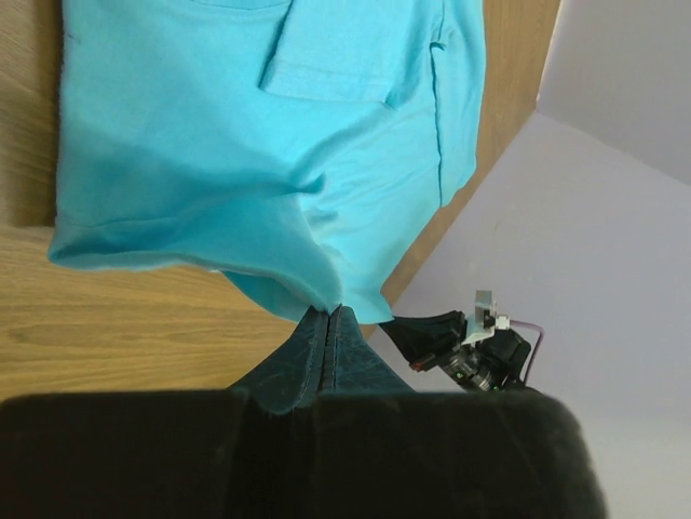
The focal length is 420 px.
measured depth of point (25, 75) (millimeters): 151
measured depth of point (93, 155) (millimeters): 178
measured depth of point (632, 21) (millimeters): 578
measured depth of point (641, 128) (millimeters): 747
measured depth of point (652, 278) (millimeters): 795
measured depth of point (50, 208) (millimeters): 187
